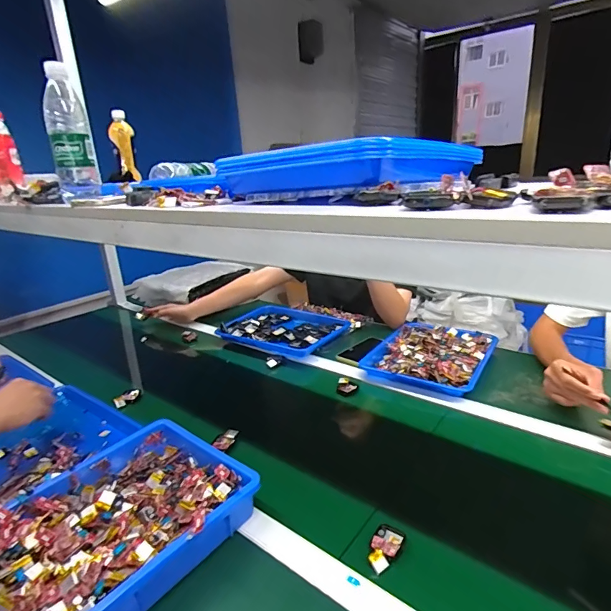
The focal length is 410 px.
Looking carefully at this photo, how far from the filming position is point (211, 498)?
1.757 ft

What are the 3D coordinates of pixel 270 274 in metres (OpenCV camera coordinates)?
(-0.112, -0.101, 1.314)

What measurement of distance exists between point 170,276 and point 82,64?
726mm

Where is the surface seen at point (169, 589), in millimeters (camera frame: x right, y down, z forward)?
(-155, 324, 464)

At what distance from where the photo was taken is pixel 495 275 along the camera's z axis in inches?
11.41

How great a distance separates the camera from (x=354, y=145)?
1.281ft

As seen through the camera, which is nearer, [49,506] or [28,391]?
[49,506]

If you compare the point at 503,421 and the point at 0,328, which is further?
the point at 0,328

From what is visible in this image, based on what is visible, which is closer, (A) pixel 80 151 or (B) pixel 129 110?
(A) pixel 80 151

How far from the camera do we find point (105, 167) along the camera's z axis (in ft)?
4.771

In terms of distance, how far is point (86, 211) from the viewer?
0.638 metres

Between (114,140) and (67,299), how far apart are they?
3.645 feet

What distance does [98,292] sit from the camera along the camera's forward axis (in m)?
1.941

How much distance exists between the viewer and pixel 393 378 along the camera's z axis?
86.0cm

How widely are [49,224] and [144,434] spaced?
0.372 m

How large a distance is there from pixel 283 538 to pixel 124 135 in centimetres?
98.0

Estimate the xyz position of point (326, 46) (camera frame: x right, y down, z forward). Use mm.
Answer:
(131, -1599, 2516)

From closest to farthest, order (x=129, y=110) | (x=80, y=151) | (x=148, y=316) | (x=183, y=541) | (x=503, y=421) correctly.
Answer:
(x=183, y=541) < (x=80, y=151) < (x=503, y=421) < (x=148, y=316) < (x=129, y=110)

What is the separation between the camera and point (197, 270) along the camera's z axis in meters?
1.449

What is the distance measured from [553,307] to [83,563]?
1.001 meters

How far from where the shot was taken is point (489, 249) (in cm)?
28.5

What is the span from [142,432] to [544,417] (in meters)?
0.702

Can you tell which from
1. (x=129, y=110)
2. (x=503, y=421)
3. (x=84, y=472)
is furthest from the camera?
(x=129, y=110)
